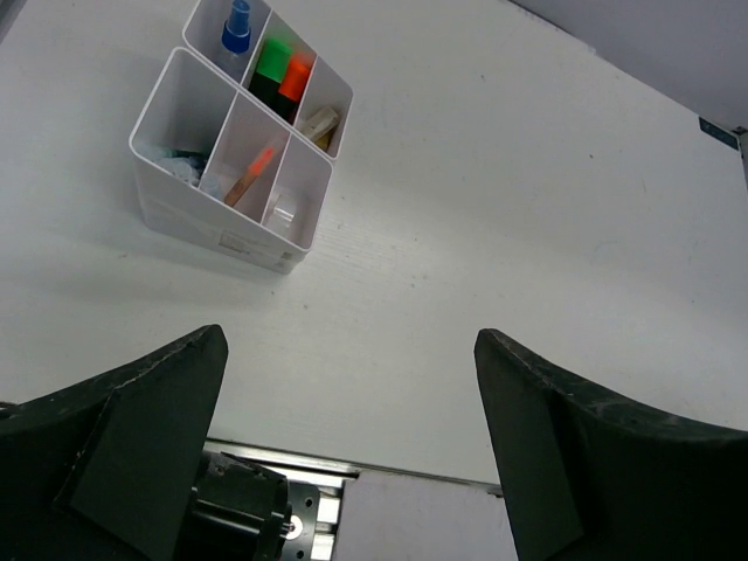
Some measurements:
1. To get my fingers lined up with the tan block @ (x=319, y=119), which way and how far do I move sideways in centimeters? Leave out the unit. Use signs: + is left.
4.5
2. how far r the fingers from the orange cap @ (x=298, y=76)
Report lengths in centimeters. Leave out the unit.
36.2
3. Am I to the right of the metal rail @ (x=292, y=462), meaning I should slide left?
Yes.
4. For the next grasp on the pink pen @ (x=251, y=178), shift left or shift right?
left
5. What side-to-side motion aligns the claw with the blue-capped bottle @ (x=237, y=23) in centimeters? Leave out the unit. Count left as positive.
10.0
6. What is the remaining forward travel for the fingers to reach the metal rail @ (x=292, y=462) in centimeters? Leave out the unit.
5.5
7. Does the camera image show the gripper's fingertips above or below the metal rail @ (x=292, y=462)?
Above.
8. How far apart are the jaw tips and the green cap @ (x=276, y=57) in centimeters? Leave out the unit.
36.1
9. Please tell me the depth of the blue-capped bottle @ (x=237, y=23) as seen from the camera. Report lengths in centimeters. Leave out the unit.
36.8
